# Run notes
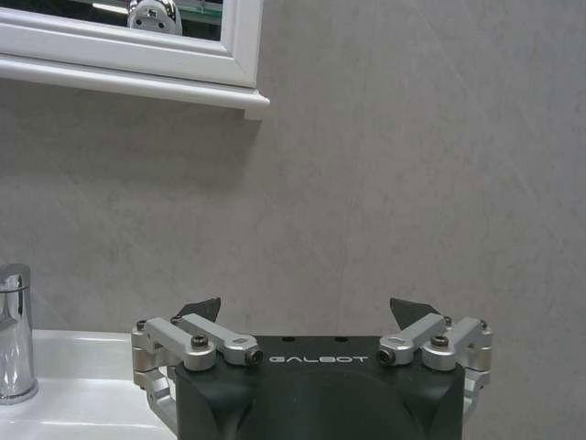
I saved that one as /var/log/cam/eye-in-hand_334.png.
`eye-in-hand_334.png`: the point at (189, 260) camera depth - 566 millimetres
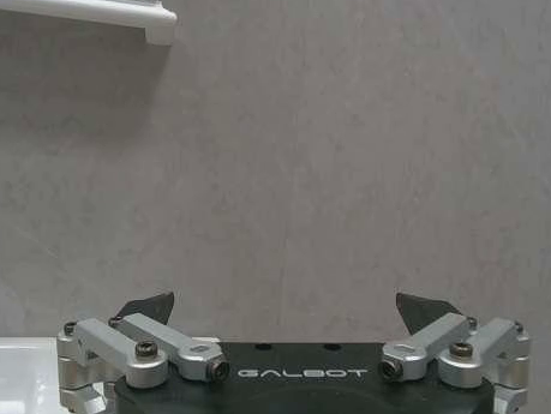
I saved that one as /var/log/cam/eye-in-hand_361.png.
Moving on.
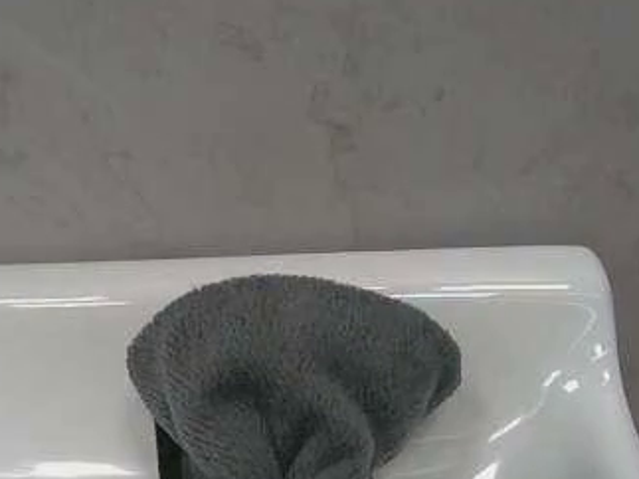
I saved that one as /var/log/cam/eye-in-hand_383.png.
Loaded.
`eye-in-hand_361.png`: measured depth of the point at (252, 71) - 556 millimetres
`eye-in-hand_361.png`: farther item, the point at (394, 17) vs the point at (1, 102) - the point at (394, 17)
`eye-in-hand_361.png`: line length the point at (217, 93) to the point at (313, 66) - 123 millimetres
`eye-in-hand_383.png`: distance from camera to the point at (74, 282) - 241 millimetres
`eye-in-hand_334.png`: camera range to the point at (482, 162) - 605 millimetres
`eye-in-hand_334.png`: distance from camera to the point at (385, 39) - 552 millimetres
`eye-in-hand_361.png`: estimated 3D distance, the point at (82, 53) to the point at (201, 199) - 214 millimetres
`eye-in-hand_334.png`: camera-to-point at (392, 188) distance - 591 millimetres
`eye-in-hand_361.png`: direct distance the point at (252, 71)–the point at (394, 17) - 195 millimetres
